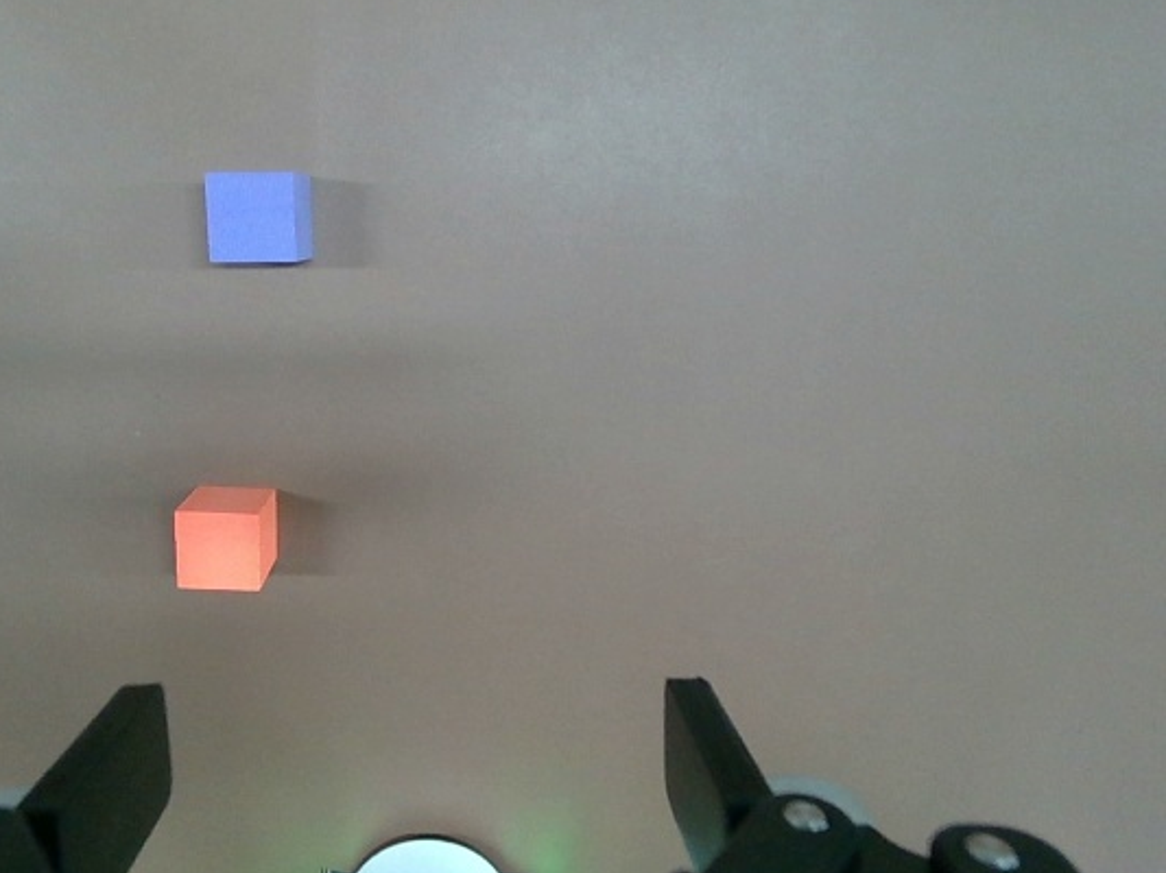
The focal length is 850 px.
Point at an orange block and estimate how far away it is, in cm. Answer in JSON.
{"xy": [225, 537], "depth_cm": 61.1}
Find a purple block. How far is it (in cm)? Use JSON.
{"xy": [256, 217], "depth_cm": 56.6}
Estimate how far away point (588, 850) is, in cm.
73.4
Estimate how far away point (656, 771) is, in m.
0.72
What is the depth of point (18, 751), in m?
0.72
